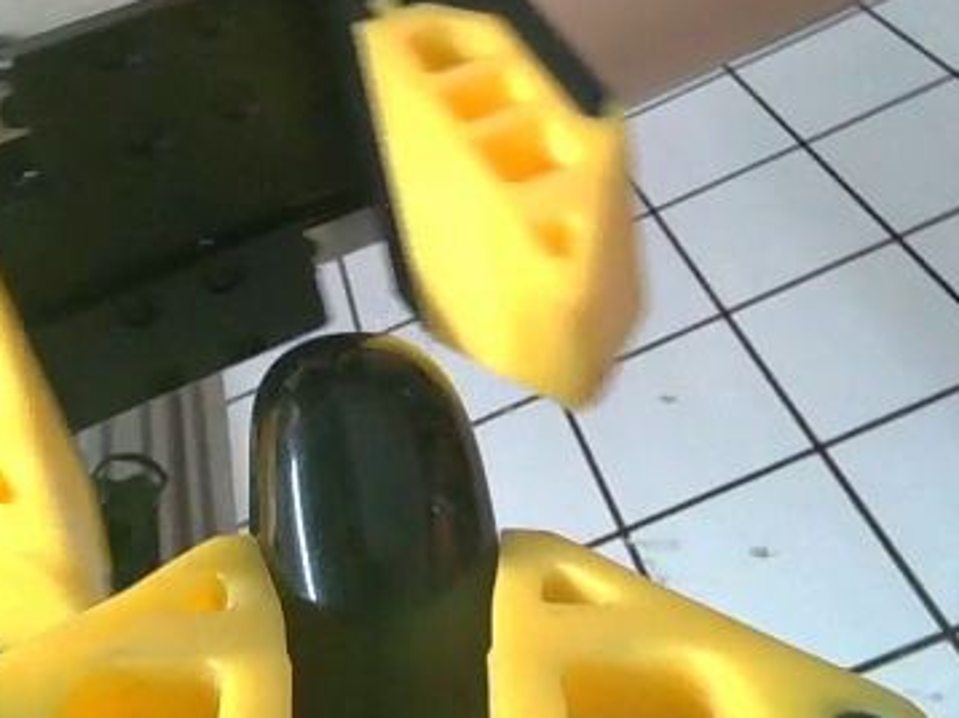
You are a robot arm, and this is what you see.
### Report the depth value at the black charging case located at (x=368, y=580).
Roughly 8.0 centimetres

### In tool terms, how much left/right and up/down until the tool tip points at the black charging case?
0.2 centimetres to the left / 1.2 centimetres up

